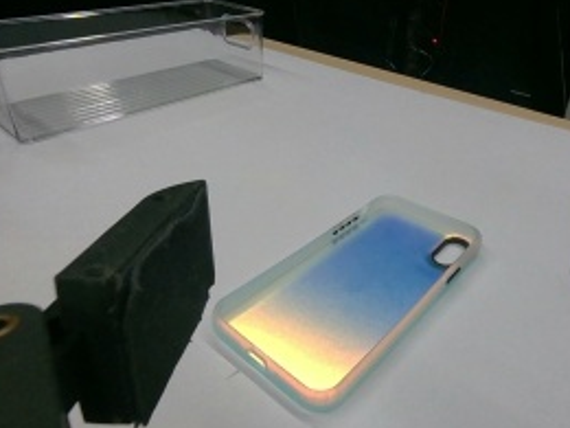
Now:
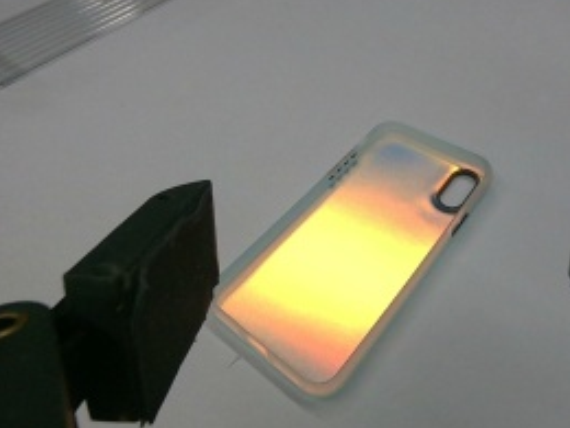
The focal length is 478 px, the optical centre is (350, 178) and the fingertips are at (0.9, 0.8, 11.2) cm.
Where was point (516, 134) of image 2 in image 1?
[500, 217]
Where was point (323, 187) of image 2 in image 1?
[326, 240]
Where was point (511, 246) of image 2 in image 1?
[500, 299]
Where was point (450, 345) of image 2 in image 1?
[447, 371]
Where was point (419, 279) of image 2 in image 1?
[418, 314]
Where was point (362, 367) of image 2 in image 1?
[364, 382]
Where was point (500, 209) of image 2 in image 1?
[489, 271]
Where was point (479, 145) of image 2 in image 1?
[469, 219]
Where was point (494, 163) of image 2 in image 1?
[483, 233]
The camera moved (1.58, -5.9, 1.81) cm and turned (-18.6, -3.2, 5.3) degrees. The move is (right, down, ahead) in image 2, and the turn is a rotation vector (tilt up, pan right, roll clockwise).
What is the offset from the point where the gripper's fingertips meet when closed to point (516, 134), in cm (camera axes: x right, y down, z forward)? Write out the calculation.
In image 1: (500, 217)
Lens distortion: small
Corrected for the turn = (500, 217) rotated by (18.6, 3.2, -5.3) degrees = (531, 42)
Parallax in y = 42 - 134 = -92 px
Pixels from centre = 42 - 178 = -136 px
Depth = (focal length · move down - pixels from centre · move ahead) / parallax = (478 · (-5.9) - (-136) · 1.81) / (-92) = (-2820.2 - (-246.16)) / (-92) = -2574.04 / (-92) = 28.0 cm
Right of the camera = (x - centre x) · depth / focal length = (516 - 350) · 28.0 / 478 = 9.7 cm
Down from the camera = (y - centre y) · depth / focal length = (134 - 178) · 28.0 / 478 = -2.6 cm
From the fingertips = (right, down, depth) - fingertips = (9.7, -2.6, 28.0) - (0.9, 0.8, 11.2) = (8.8, -3.4, 16.8) cm
Would closing now pinch that exact spot? no
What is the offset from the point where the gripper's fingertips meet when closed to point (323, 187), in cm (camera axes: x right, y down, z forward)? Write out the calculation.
In image 1: (326, 240)
Lens distortion: small
Corrected for the turn = (326, 240) rotated by (18.6, 3.2, -5.3) degrees = (351, 84)
Parallax in y = 84 - 187 = -103 px
Pixels from centre = 84 - 178 = -94 px
Depth = (focal length · move down - pixels from centre · move ahead) / parallax = (478 · (-5.9) - (-94) · 1.81) / (-103) = (-2820.2 - (-170.14)) / (-103) = -2650.06 / (-103) = 25.7 cm
Right of the camera = (x - centre x) · depth / focal length = (323 - 350) · 25.7 / 478 = -1.5 cm
Down from the camera = (y - centre y) · depth / focal length = (187 - 178) · 25.7 / 478 = 0.5 cm
From the fingertips = (right, down, depth) - fingertips = (-1.5, 0.5, 25.7) - (0.9, 0.8, 11.2) = (-2.4, -0.3, 14.5) cm
Would closing now pinch that exact spot? no
